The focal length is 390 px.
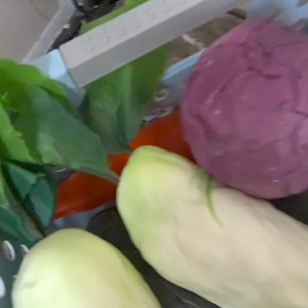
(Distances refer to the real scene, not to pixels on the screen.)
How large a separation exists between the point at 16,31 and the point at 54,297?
21.3cm

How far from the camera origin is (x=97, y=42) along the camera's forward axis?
0.144 m

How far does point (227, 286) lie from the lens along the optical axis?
0.132 metres

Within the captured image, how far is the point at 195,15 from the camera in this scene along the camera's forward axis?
0.490ft

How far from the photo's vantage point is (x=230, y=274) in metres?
0.130

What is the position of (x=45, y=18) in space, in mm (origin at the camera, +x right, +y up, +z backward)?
(-86, 100, -297)

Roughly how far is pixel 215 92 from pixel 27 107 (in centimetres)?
6.6

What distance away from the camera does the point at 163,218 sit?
136mm

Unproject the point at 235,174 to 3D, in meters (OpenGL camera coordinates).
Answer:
(0.027, -0.006, -0.128)

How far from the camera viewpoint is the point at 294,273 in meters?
0.127

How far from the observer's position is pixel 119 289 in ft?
0.412

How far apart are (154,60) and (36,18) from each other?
0.550ft

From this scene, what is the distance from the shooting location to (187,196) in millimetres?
135

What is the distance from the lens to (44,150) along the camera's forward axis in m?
0.134

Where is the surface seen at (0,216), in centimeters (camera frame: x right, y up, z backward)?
(-5.2, -2.0, -13.0)

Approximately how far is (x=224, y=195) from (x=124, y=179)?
0.037 metres
